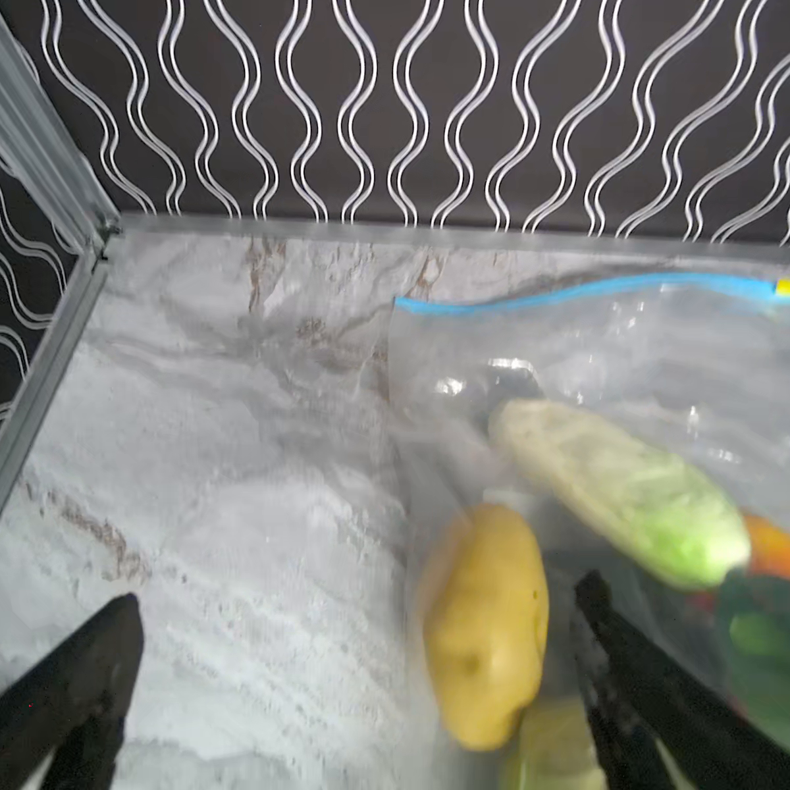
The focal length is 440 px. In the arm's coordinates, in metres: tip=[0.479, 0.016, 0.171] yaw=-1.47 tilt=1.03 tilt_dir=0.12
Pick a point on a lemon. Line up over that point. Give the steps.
Lemon: pixel (486, 623)
Spot straight below the gripper: (362, 651)
Offset right in the image ≈ 0.051 m
Offset up in the image ≈ 0.007 m
Image right, in the arm's axes = (cos(yaw), sin(yaw)) = (cos(-1.47), sin(-1.47)) = (0.101, -0.995)
Image up, in the arm's axes = (-sin(yaw), cos(yaw)) = (0.995, 0.101)
Move = offset right * image right + offset up * image up = 0.051 * (0.101, -0.995) + 0.007 * (0.995, 0.101) = (0.012, -0.050) m
Target = tip + move = (0.479, 0.016) + (0.012, -0.050) = (0.491, -0.034) m
Length of the move = sqrt(0.012^2 + (-0.050)^2) = 0.051 m
Lined up already (within 0.02 m)? 0.051 >= 0.02, so no
